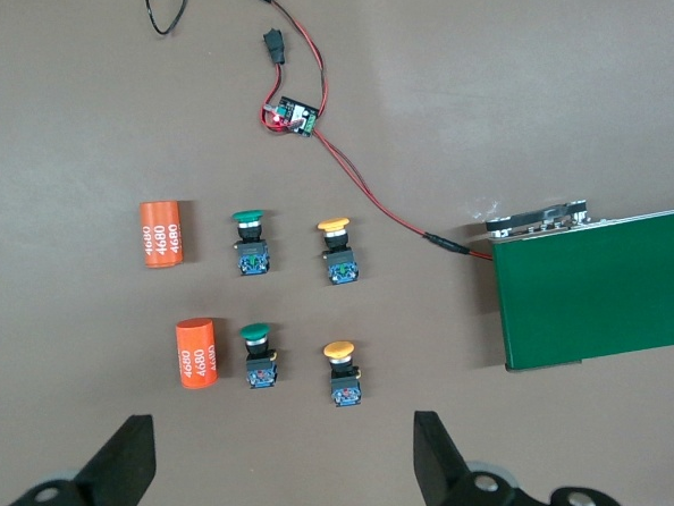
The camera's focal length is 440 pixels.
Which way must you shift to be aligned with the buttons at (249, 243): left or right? Left, as far as I can tell.
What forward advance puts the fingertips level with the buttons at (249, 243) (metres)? 0.387 m in the pointing direction.
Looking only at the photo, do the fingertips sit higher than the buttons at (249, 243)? No.
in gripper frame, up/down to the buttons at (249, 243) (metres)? You need 0.045 m up.
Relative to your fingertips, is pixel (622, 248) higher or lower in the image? Pixel (622, 248) is higher in the image.
